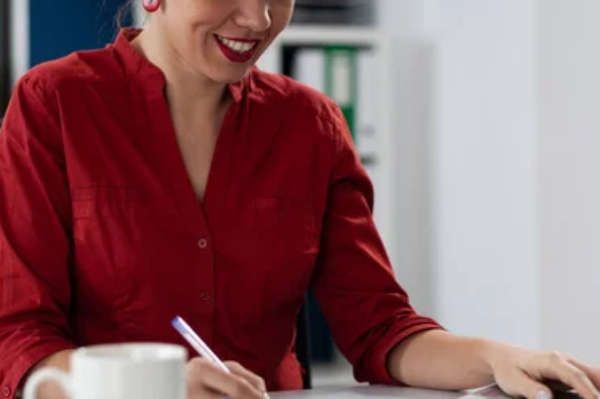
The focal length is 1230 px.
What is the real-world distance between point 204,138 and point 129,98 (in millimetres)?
104

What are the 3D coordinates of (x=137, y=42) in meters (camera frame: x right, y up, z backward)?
(-0.21, 0.20, -1.55)

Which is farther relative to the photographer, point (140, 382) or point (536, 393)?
point (536, 393)

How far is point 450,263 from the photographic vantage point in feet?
11.1

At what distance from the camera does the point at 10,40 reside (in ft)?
12.2

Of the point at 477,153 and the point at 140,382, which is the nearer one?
the point at 140,382

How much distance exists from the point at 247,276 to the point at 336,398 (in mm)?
252

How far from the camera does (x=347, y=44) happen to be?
3371 mm

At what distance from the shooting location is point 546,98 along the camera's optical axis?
299 centimetres

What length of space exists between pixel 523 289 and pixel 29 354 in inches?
78.3

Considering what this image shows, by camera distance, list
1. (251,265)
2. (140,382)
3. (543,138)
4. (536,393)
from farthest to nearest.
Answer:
(543,138)
(251,265)
(536,393)
(140,382)

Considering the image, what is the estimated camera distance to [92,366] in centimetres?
78

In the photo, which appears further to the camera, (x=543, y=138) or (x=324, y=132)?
(x=543, y=138)

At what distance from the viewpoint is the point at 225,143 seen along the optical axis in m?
1.49

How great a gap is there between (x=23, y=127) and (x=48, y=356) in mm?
308

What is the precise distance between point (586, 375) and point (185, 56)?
60cm

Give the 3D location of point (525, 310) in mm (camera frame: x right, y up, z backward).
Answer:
(551, -270, -3035)

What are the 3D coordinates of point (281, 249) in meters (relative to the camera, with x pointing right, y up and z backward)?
(-0.02, -0.06, -1.48)

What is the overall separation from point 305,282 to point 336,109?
0.26 metres

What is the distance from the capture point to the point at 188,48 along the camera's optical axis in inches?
56.8

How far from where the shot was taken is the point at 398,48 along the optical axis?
136 inches

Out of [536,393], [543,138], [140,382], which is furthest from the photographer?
[543,138]

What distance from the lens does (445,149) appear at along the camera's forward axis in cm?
338
